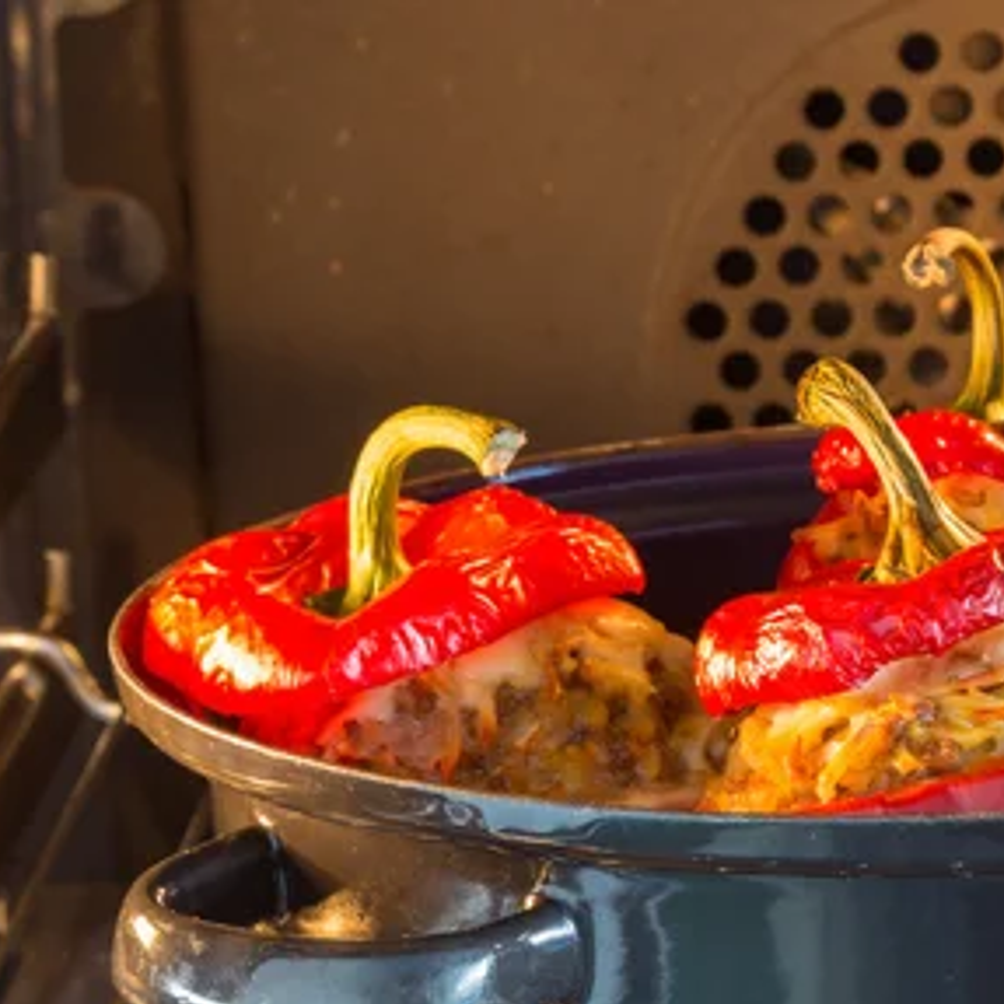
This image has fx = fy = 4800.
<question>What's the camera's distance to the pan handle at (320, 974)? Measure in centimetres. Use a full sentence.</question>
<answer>Seen from the camera, the pan handle at (320, 974) lies at a depth of 67.9 cm.</answer>
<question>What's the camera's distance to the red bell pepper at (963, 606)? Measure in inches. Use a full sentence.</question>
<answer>The distance between the lens and the red bell pepper at (963, 606) is 28.7 in.</answer>
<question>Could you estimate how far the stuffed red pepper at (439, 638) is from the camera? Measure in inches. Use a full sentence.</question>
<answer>The camera is separated from the stuffed red pepper at (439, 638) by 29.9 in.</answer>
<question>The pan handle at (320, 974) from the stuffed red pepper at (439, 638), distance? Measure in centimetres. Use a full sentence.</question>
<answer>The stuffed red pepper at (439, 638) lies at a distance from the pan handle at (320, 974) of about 9.4 cm.</answer>
